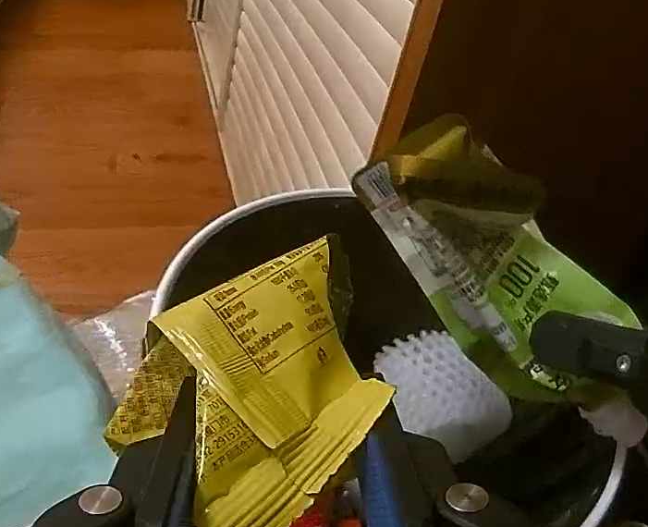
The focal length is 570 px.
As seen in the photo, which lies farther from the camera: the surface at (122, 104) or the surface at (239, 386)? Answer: That would be the surface at (122, 104).
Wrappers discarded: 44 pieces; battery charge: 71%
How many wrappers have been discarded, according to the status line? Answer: 44 pieces.
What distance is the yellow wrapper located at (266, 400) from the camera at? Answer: 103 mm or so.
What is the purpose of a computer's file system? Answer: A file system organises how data is stored, named and retrieved on a storage device.
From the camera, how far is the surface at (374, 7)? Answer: 512 mm or so.
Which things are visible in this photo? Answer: Visible are a yellow wrapper, a green and white package, a bin with a pale rim, a bumpy white object, a light blue item, black gripper parts and a wooden floor.
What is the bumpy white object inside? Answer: The bin with the pale rim.
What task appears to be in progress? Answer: Empty packaging appears to be being discarded into a bin.
